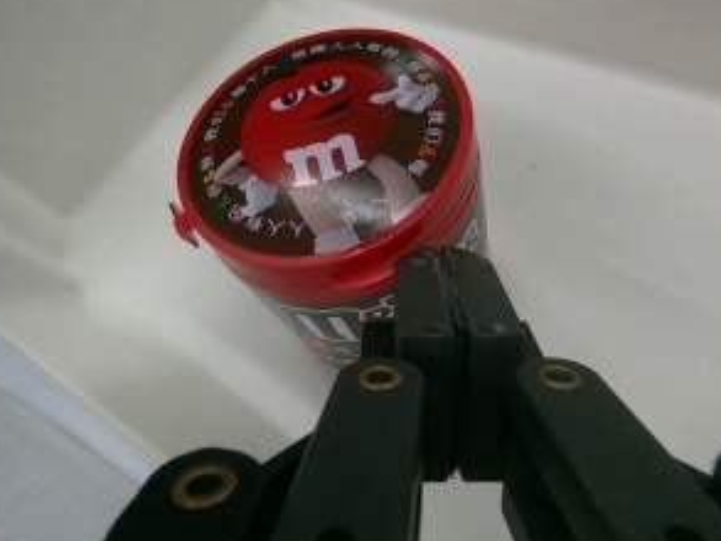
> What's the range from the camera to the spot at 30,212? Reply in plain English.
The spot at 30,212 appears at a camera distance of 20.5 centimeters.
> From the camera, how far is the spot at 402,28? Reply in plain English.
The camera is separated from the spot at 402,28 by 23.6 centimeters.
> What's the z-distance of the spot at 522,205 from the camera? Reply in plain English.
The distance from the camera to the spot at 522,205 is 18.1 centimeters.
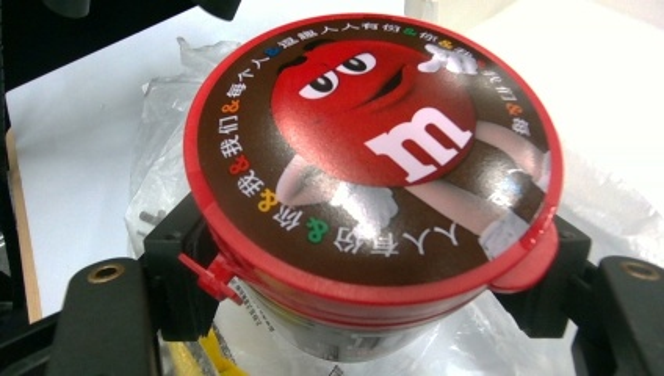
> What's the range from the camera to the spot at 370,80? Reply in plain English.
The spot at 370,80 appears at a camera distance of 7.5 centimeters.
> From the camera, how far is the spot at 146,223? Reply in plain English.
The camera is separated from the spot at 146,223 by 21.3 centimeters.
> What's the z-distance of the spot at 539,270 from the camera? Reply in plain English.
The distance from the camera to the spot at 539,270 is 6.5 centimeters.
